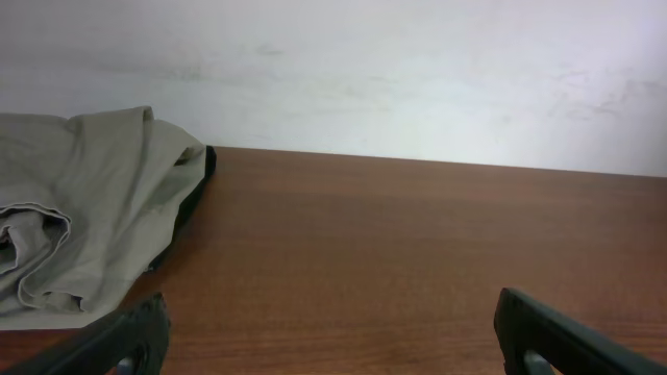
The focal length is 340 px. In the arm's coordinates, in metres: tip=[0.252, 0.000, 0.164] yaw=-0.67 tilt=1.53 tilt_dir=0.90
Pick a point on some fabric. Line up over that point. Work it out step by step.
Fabric: pixel (102, 170)
Going straight down, the gripper lands: below the picture
Offset right in the picture ~ -0.214 m
Offset up in the picture ~ 0.226 m
Picture right, in the arm's axes = (cos(yaw), sin(yaw)) = (cos(-0.67), sin(-0.67)) = (0.784, -0.621)
Picture up, in the arm's axes = (-sin(yaw), cos(yaw)) = (0.621, 0.784)
Move = offset right * picture right + offset up * picture up = -0.214 * (0.784, -0.621) + 0.226 * (0.621, 0.784) = (-0.027, 0.310) m
Target = tip + move = (0.252, 0.000) + (-0.027, 0.310) = (0.225, 0.310) m
Length of the move = sqrt((-0.027)**2 + 0.310**2) = 0.311 m
Lined up before moving (within 0.02 m)? 0.311 >= 0.02, so no
